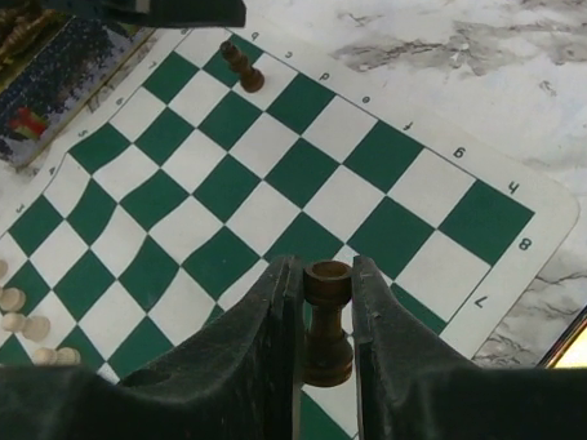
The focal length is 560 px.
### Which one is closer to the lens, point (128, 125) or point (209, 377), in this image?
point (209, 377)

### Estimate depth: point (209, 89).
16.1 inches

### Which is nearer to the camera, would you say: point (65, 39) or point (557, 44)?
point (557, 44)

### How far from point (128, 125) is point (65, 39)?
3.0 inches

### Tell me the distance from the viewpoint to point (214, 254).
13.9 inches

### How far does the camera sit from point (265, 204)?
13.9 inches

